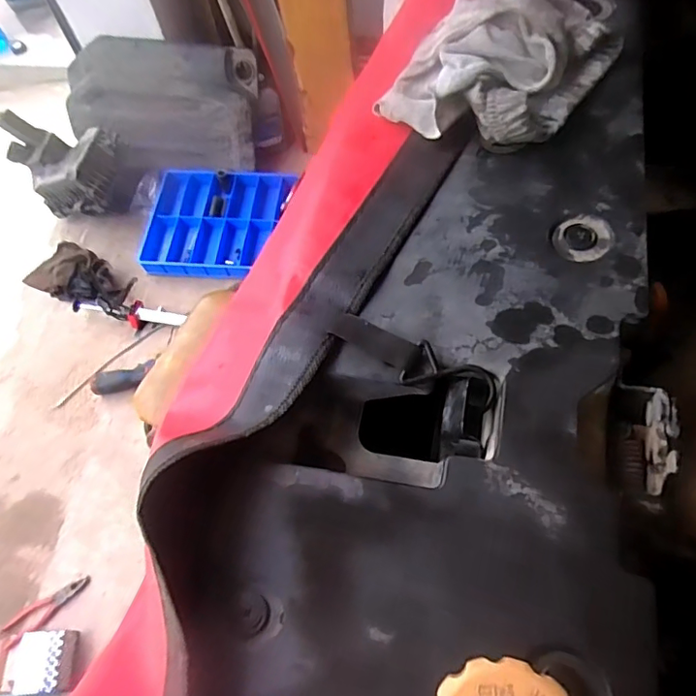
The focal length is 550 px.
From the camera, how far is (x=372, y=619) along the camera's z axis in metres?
0.257

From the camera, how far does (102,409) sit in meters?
1.403

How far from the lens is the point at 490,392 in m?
0.302

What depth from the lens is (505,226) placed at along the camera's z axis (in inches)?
13.59

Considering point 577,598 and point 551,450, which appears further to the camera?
point 551,450

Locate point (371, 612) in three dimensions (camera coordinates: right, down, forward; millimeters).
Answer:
(11, 125, 259)

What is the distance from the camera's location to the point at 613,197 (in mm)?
340

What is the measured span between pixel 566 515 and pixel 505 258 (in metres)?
0.152

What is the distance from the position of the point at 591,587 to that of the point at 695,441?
32.4 centimetres

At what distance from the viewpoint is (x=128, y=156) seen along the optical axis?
1654mm

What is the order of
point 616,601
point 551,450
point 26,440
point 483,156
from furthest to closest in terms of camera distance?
point 26,440 > point 483,156 > point 551,450 > point 616,601

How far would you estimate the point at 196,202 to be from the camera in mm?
1632

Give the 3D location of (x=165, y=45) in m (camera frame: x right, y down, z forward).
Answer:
(-0.526, -0.872, 1.580)

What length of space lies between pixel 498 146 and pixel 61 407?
4.452 feet

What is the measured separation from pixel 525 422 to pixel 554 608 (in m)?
0.089

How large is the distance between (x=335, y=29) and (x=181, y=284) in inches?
33.78

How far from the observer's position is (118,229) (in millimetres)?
1646

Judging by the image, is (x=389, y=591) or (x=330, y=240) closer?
(x=389, y=591)

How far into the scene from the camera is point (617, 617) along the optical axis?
242mm

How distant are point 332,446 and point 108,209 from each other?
1.510m

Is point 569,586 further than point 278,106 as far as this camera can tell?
No

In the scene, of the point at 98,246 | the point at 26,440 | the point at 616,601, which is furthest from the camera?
the point at 98,246

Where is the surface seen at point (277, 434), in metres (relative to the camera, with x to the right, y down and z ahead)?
(-0.040, 0.050, 0.313)
